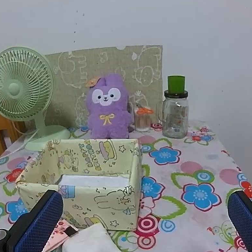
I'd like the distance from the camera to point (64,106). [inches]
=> 28.6
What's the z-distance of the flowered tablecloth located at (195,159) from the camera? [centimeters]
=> 47.7
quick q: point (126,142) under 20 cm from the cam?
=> No
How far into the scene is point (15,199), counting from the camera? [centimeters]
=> 37.6
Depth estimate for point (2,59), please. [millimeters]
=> 447
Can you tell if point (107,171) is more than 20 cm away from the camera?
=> Yes
